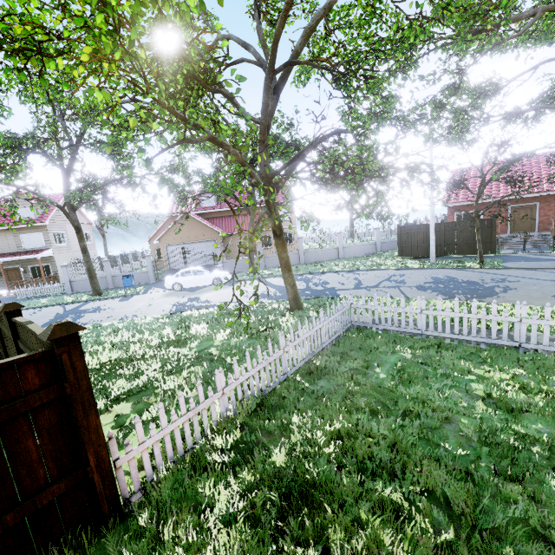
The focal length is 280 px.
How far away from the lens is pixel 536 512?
2879mm

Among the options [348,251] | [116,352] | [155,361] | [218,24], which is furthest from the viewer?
[348,251]

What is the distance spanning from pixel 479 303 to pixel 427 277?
513 cm

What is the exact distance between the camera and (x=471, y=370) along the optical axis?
18.7 ft

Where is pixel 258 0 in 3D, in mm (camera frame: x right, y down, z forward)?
(-637, -9462, 9477)

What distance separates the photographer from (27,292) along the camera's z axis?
75.9ft

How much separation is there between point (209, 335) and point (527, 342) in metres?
8.64

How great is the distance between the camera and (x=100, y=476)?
319cm

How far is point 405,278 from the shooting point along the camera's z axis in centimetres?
1531

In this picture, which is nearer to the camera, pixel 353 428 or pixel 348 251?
pixel 353 428

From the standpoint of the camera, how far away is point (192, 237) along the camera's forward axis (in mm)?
28031

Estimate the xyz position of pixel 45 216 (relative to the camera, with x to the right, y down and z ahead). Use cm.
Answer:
(-2207, -582, 2641)

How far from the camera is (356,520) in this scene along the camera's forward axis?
3.10 meters

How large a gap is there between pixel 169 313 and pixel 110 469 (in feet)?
36.6

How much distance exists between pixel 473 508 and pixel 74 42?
289 inches

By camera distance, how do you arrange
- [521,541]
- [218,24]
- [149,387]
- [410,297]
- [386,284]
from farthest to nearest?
1. [386,284]
2. [410,297]
3. [149,387]
4. [218,24]
5. [521,541]

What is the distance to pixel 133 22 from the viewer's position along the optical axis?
11.8 ft

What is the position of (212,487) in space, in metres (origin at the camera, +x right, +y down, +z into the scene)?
(-0.82, 2.64, 3.48)

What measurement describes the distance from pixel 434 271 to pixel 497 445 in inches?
560

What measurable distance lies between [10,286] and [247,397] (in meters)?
33.4

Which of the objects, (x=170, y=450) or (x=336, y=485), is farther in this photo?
(x=170, y=450)

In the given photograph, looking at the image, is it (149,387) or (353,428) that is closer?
(353,428)

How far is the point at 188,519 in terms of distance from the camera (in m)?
3.04
